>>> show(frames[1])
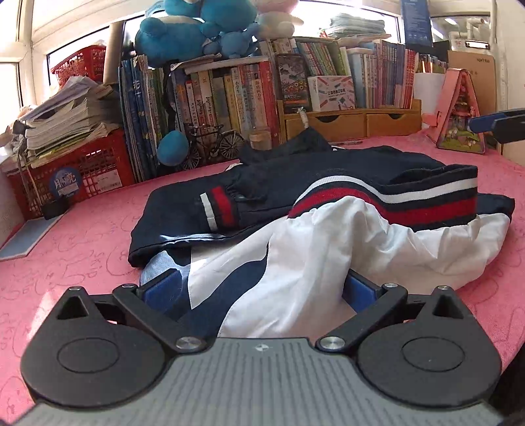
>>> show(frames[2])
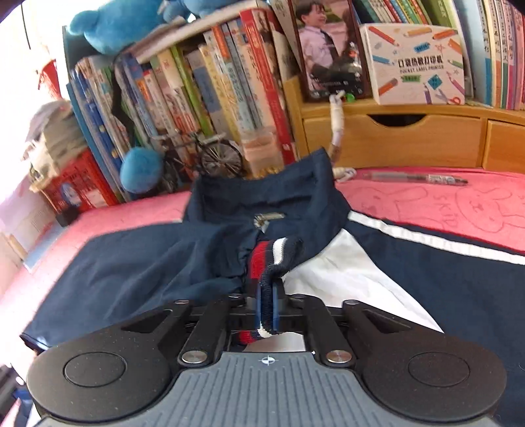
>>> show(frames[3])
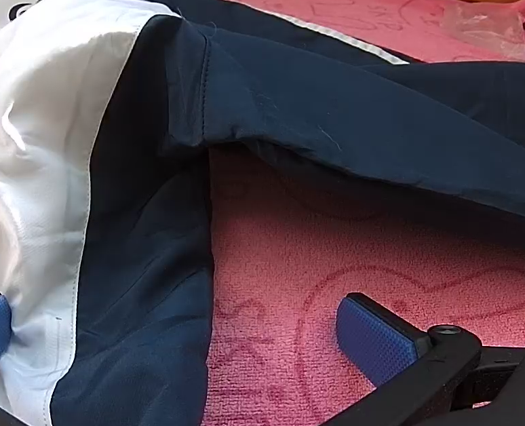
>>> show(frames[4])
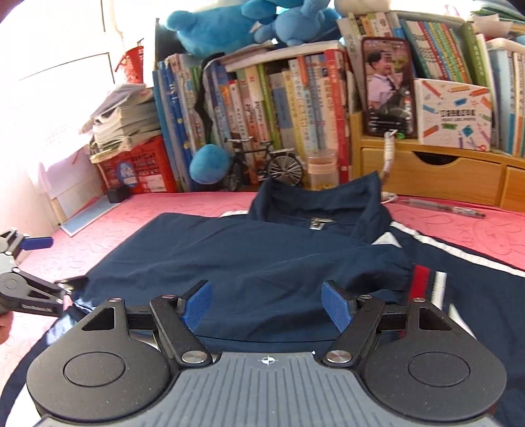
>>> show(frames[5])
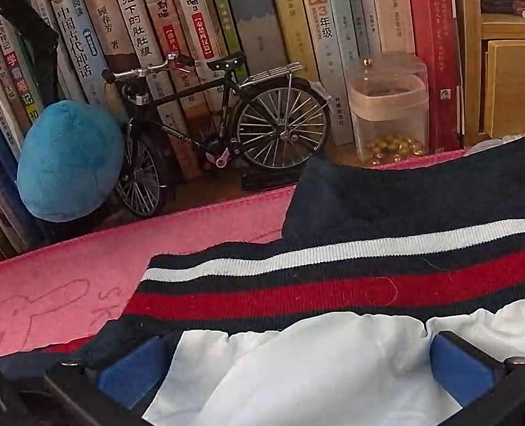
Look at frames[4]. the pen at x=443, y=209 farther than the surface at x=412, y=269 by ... 10 cm
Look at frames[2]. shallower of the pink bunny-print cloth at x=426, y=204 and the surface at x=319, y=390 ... the surface at x=319, y=390
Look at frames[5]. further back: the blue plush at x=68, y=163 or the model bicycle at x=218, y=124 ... the model bicycle
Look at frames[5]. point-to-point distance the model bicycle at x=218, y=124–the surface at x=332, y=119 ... 8 cm
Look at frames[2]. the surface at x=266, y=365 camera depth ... 5 cm
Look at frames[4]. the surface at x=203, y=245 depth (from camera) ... 30 cm
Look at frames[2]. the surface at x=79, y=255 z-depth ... 31 cm
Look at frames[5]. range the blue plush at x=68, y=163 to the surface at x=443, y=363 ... 22 cm
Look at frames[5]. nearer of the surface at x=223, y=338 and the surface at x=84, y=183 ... the surface at x=223, y=338
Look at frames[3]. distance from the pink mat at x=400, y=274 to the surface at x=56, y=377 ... 12 cm
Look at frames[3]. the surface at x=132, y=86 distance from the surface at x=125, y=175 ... 3 cm
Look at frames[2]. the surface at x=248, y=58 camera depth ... 27 cm
